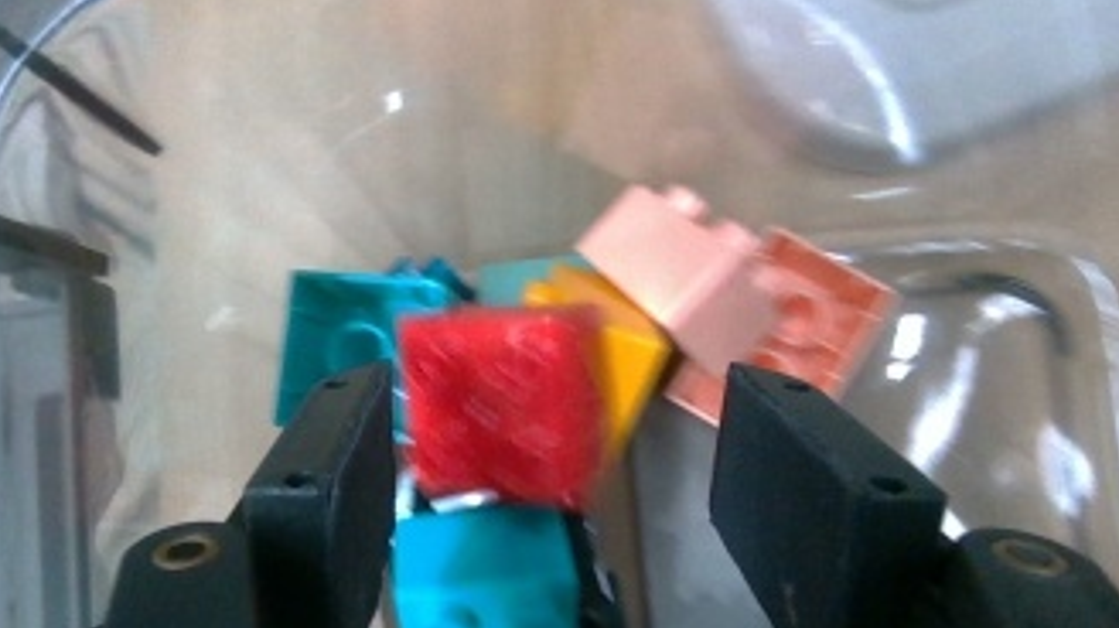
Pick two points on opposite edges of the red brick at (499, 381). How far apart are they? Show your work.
Real span ≈ 3.4 cm
Edge pixels: (498, 307), (503, 495)
Span in pixels = √((503 − 498)² + (495 − 307)²) = 188 px
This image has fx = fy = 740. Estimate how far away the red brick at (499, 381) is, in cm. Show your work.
Depth = focal length × real span / span in pixels = 740 × 3.4 / 188 = 13.4 cm
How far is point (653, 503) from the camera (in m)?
0.194
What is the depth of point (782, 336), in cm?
16.8
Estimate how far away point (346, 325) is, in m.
0.148
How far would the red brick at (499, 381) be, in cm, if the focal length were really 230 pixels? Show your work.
Depth = focal length × real span / span in pixels = 230 × 3.4 / 188 = 4.2 cm
